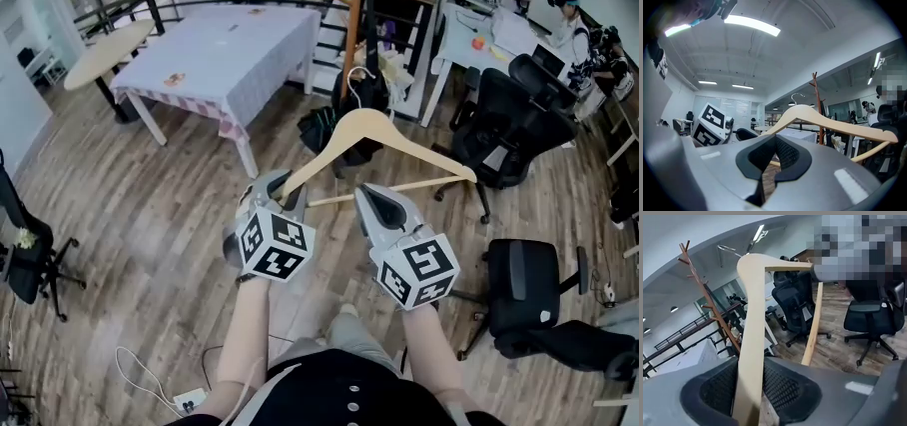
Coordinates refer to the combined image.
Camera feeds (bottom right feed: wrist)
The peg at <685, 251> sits 16.6 inches from the camera.
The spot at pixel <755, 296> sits 4.6 inches from the camera.
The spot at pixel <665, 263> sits 29.2 inches from the camera.
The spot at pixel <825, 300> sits 99.0 inches from the camera.
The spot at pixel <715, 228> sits 38.5 inches from the camera.
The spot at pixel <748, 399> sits 3.2 inches from the camera.
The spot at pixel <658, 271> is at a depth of 29.1 inches.
